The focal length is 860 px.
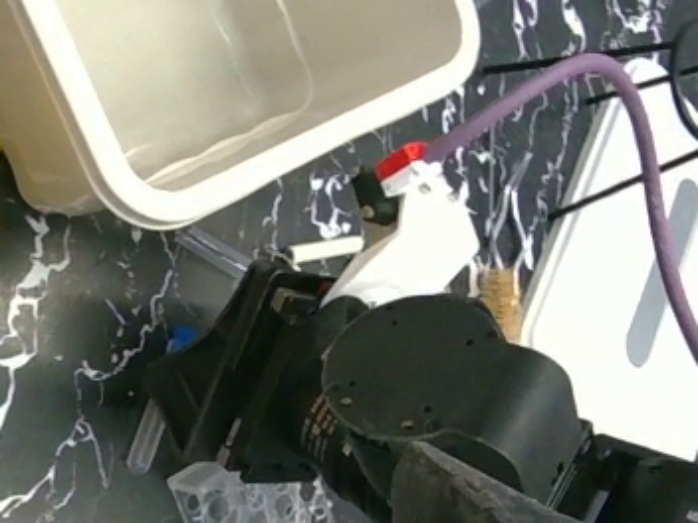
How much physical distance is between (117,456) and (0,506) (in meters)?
0.069

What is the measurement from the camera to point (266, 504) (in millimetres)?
498

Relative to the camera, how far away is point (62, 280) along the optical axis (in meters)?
0.434

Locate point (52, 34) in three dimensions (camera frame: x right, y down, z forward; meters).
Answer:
(-0.103, -0.080, 0.294)

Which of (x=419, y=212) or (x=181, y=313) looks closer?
(x=419, y=212)

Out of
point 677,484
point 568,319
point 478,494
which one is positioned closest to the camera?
point 478,494

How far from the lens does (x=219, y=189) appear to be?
0.333 meters

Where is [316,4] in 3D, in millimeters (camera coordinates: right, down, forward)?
(-20, -136, 477)

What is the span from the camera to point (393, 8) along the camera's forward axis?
1.468 ft

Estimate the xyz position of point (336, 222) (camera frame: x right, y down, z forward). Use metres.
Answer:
(-0.010, -0.024, 0.557)

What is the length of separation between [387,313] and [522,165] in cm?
38.7

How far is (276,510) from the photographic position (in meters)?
0.503

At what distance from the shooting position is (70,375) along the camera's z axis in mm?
432

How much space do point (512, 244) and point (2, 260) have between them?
37.6 cm

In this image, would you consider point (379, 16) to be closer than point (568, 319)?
Yes

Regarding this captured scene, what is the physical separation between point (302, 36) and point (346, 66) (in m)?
0.035

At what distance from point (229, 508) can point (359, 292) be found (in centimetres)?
18.9

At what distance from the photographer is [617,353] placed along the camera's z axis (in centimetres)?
69.7

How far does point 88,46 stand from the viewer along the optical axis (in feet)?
1.495

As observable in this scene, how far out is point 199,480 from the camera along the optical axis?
1.475 feet

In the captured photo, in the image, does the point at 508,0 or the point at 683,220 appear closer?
the point at 508,0

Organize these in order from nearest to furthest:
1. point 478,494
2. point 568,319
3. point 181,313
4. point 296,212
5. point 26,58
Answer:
point 478,494 < point 26,58 < point 181,313 < point 296,212 < point 568,319

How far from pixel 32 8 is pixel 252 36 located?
22.7 centimetres
